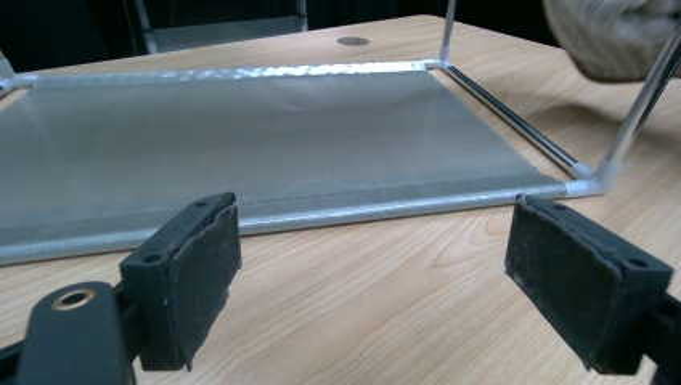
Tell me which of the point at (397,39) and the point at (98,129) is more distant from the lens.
It would be the point at (397,39).
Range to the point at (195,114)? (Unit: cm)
32.2 cm from the camera.
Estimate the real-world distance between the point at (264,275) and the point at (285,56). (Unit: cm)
Roughly 36.3 cm in a straight line.
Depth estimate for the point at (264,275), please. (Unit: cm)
The depth is 18.2 cm.
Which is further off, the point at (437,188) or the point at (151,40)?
That would be the point at (151,40).
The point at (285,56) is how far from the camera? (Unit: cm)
46.4 cm from the camera.
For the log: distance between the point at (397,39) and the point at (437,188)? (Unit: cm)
That's roughly 39.5 cm.
